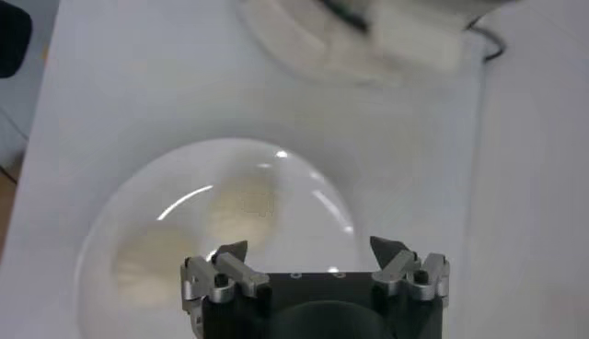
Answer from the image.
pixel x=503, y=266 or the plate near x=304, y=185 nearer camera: plate near x=304, y=185
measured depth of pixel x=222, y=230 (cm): 35
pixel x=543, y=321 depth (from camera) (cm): 38
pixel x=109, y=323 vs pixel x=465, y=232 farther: pixel x=465, y=232
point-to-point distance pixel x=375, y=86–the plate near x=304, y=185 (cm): 19
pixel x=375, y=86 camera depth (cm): 44
